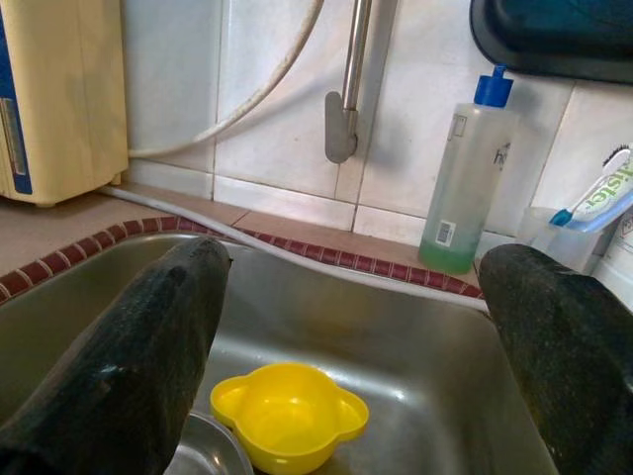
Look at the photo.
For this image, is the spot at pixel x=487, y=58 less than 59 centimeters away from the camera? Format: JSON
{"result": true}
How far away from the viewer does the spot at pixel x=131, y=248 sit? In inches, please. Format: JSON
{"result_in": 16.3}
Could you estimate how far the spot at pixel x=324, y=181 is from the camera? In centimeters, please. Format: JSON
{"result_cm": 48.8}
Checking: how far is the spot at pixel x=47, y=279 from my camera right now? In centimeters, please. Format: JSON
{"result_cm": 32.9}
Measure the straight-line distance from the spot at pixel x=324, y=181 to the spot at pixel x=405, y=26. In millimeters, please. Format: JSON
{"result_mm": 190}
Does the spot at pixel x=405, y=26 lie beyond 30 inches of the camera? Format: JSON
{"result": false}
